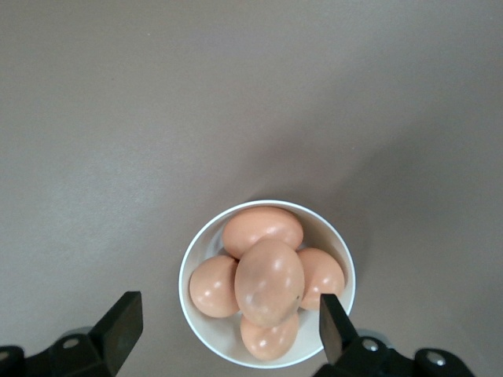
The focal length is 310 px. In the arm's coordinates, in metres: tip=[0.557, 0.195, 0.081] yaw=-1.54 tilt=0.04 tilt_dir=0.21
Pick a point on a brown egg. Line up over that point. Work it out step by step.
Brown egg: pixel (254, 224)
Going straight down, the gripper lands at: (235, 286)
Offset right in the picture ≈ 0.011 m
Offset up in the picture ≈ 0.034 m
Picture right, in the arm's axes = (cos(yaw), sin(yaw)) = (cos(-1.54), sin(-1.54)) = (0.031, -1.000)
Picture up, in the arm's axes = (-sin(yaw), cos(yaw)) = (1.000, 0.031)
Move = offset right × picture right + offset up × picture up = 0.011 × (0.031, -1.000) + 0.034 × (1.000, 0.031) = (0.034, -0.010) m
New position = tip + move = (0.557, 0.195) + (0.034, -0.010) = (0.591, 0.185) m
Length of the move = √(0.034² + (-0.010)²) = 0.035 m
Lined up already (within 0.02 m)? 0.035 ≥ 0.02, so no
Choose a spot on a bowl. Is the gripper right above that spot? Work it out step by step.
Bowl: pixel (218, 334)
Going straight down, the gripper lands at: (235, 286)
Offset right in the picture ≈ -0.014 m
Offset up in the picture ≈ -0.046 m
Picture right, in the arm's axes = (cos(yaw), sin(yaw)) = (cos(-1.54), sin(-1.54)) = (0.031, -1.000)
Picture up, in the arm's axes = (-sin(yaw), cos(yaw)) = (1.000, 0.031)
Move = offset right × picture right + offset up × picture up = -0.014 × (0.031, -1.000) + (-0.046) × (1.000, 0.031) = (-0.046, 0.013) m
New position = tip + move = (0.557, 0.195) + (-0.046, 0.013) = (0.511, 0.208) m
Length of the move = √((-0.046)² + 0.013²) = 0.048 m
Lined up (within 0.02 m)? 0.048 ≥ 0.02, so no
